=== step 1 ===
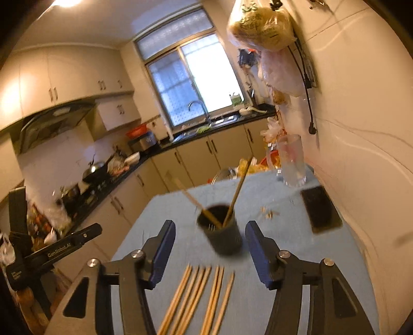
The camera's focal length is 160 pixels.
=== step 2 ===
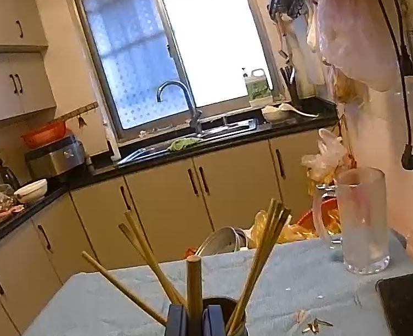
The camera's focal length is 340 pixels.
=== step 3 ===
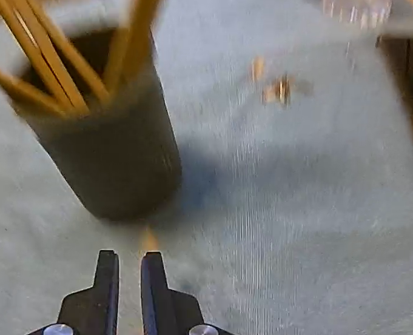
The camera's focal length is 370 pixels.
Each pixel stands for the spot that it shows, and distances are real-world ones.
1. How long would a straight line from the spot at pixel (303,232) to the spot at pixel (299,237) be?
The 3D distance between the spot at pixel (303,232) and the spot at pixel (299,237) comes to 0.4 centimeters.
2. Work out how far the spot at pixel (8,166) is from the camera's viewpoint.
In this image, the depth of the spot at pixel (8,166) is roughly 28.3 centimeters.
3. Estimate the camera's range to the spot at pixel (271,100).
Looking through the camera, the spot at pixel (271,100) is about 28.9 centimeters away.
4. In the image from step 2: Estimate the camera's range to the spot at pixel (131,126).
The z-distance from the camera to the spot at pixel (131,126) is 240.5 centimeters.
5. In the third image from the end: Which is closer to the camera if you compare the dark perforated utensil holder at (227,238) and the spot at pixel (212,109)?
Measured from the camera, the closer of the dark perforated utensil holder at (227,238) and the spot at pixel (212,109) is the dark perforated utensil holder at (227,238).
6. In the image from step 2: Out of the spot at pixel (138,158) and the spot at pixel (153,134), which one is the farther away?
Looking at the spot at pixel (138,158) and the spot at pixel (153,134), the one further back is the spot at pixel (153,134).
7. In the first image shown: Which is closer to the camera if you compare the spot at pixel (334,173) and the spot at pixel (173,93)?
In the depth comparison of the spot at pixel (334,173) and the spot at pixel (173,93), the closer one is the spot at pixel (334,173).
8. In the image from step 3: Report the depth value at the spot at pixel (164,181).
The depth at the spot at pixel (164,181) is 23.1 centimeters.
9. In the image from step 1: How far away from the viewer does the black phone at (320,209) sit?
Relative to the camera, the black phone at (320,209) sits at a depth of 33.0 centimeters.
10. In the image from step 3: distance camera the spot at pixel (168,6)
The camera sees the spot at pixel (168,6) at a depth of 41.4 centimeters.
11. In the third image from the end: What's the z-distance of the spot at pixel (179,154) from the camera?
The distance between the lens and the spot at pixel (179,154) is 169.3 centimeters.
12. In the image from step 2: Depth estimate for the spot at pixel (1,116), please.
The spot at pixel (1,116) sits 171.2 centimeters from the camera.
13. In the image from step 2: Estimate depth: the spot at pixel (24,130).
The distance from the camera to the spot at pixel (24,130) is 222.7 centimeters.
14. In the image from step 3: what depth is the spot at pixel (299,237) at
From where the picture was taken, the spot at pixel (299,237) is about 21.6 centimeters away.
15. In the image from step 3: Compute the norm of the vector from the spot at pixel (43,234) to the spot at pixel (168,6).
In the real scene, the spot at pixel (43,234) and the spot at pixel (168,6) are separated by 30.5 centimeters, point to point.
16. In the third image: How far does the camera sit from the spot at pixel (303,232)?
The spot at pixel (303,232) is at a depth of 21.7 centimeters.
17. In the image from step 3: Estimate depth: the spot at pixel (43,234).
The spot at pixel (43,234) appears at a camera distance of 23.7 centimeters.
